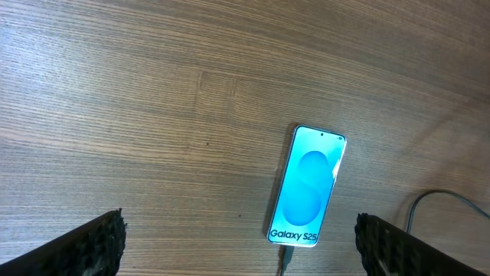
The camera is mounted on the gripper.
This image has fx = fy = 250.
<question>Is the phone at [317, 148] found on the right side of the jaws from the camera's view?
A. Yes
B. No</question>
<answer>A.</answer>
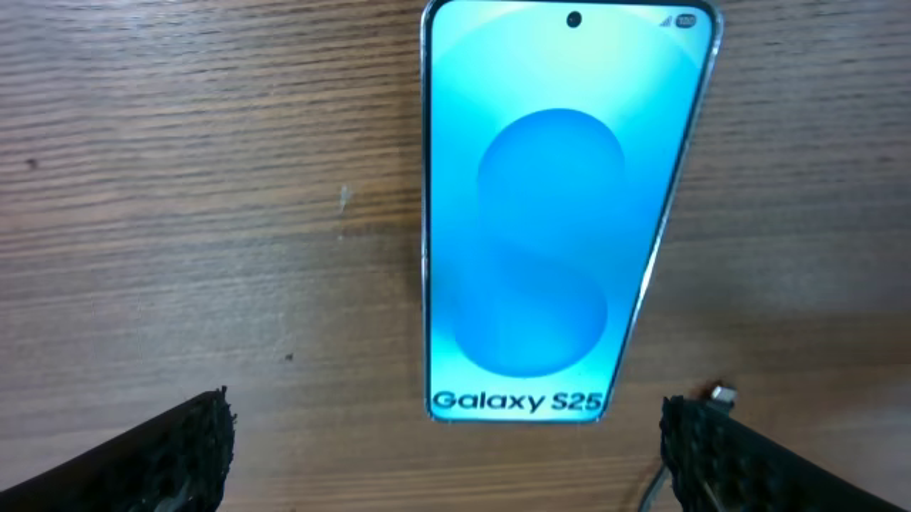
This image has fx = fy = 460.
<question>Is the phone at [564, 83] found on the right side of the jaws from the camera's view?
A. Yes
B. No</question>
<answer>A.</answer>
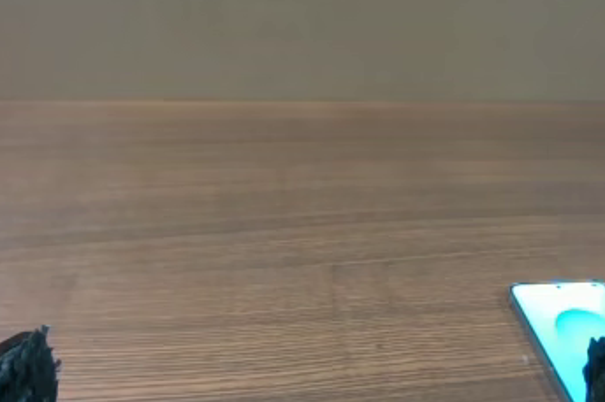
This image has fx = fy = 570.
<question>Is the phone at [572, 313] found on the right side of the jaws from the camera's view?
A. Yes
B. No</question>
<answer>A.</answer>
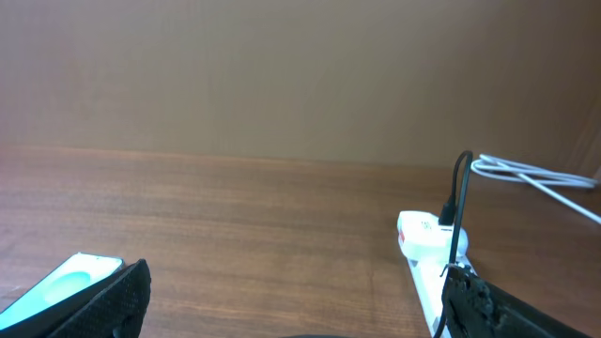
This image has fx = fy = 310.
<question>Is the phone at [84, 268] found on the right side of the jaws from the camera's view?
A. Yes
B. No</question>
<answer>B.</answer>
